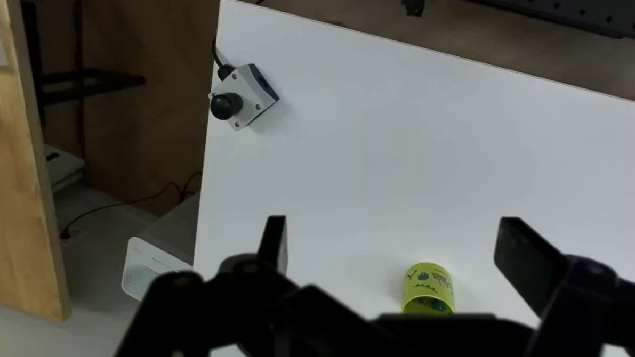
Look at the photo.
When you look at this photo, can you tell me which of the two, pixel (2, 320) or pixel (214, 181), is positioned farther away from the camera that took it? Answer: Pixel (2, 320).
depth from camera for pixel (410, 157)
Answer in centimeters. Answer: Approximately 62.8 centimeters.
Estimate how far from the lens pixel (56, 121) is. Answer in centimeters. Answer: Approximately 176.5 centimeters.
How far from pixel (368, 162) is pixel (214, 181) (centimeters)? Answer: Approximately 29.7 centimeters.
